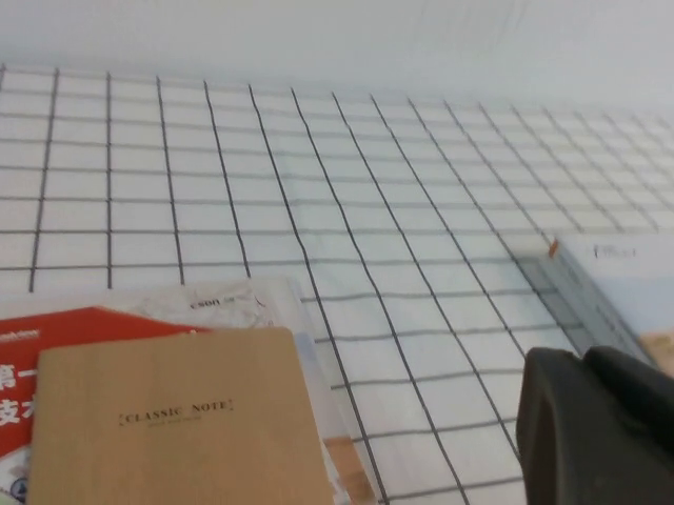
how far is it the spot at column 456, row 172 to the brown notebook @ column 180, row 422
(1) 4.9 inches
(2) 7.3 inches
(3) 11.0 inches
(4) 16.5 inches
4

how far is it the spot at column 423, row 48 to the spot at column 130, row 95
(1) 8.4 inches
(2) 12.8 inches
2

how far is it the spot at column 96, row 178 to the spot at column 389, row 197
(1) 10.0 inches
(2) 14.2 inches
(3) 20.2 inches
1

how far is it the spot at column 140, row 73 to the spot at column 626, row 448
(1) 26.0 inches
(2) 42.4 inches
1

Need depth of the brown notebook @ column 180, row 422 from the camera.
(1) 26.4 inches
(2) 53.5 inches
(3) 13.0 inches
3

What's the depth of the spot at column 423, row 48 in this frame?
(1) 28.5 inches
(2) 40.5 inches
1

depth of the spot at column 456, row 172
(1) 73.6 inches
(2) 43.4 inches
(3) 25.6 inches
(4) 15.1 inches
3

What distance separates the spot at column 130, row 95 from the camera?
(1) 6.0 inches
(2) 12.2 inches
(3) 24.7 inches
3

